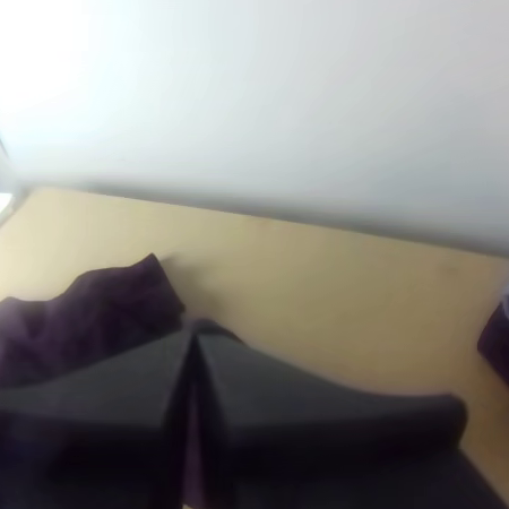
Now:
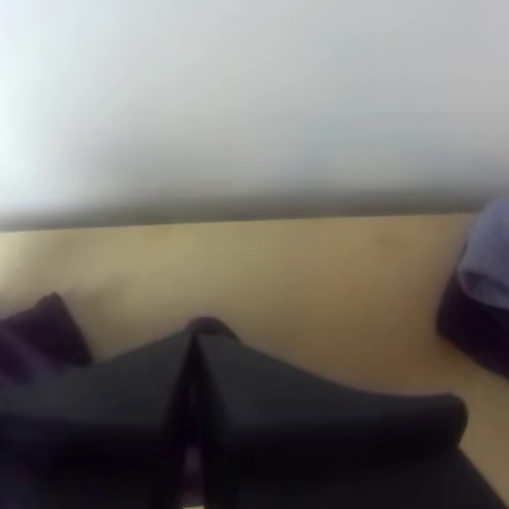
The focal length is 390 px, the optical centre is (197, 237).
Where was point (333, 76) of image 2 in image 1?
[429, 121]
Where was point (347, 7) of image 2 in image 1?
[452, 65]
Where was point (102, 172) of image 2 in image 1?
[210, 163]
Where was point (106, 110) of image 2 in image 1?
[230, 109]
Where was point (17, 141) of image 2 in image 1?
[136, 118]
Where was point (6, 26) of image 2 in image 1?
[154, 14]
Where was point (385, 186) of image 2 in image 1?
[454, 226]
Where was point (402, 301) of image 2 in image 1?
[452, 320]
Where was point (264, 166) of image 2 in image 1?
[356, 188]
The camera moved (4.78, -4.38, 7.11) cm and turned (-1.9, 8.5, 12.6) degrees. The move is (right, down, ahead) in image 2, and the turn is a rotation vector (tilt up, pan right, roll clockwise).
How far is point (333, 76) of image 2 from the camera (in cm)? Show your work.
Match in image 1: (429, 121)
Lens distortion: too large to triangulate
Estimated depth: about 42.2 cm
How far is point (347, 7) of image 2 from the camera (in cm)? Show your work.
Match in image 1: (452, 65)
Lens distortion: too large to triangulate
Estimated depth: about 34.9 cm
